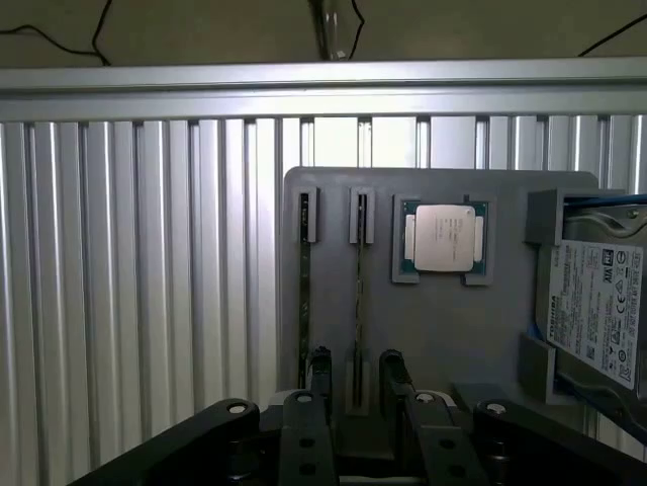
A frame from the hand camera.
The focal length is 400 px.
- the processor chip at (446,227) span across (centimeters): 3.7
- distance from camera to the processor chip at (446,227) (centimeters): 24.9
